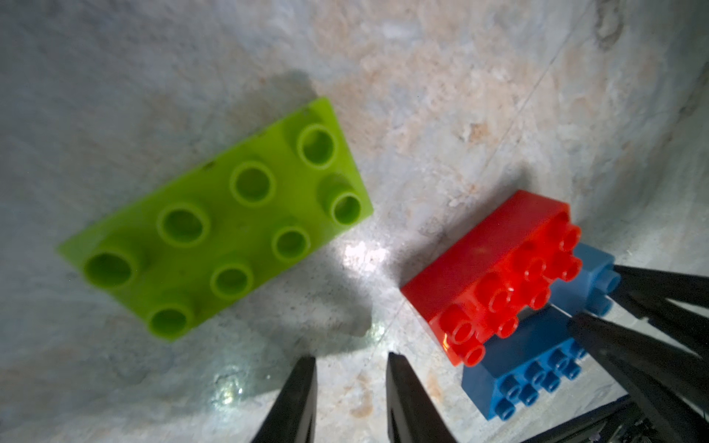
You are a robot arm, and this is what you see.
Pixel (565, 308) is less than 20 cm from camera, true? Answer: yes
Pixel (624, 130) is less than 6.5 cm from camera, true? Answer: no
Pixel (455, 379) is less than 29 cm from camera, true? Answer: yes
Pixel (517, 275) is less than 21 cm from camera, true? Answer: yes
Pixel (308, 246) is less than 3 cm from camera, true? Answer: no
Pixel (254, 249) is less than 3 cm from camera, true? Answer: no
